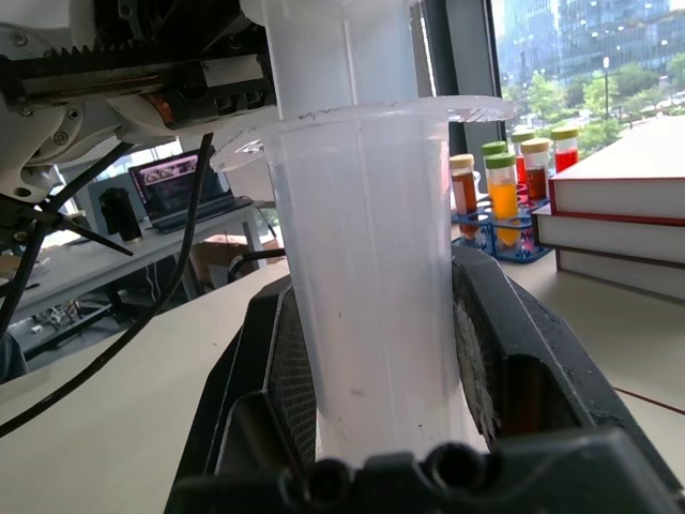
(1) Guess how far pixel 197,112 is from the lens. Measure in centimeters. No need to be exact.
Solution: 12 centimetres
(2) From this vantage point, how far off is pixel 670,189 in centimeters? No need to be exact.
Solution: 32 centimetres
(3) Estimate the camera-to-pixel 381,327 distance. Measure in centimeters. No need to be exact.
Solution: 8 centimetres
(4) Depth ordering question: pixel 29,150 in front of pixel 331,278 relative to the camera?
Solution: No
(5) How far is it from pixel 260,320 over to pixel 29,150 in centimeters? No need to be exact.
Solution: 16 centimetres
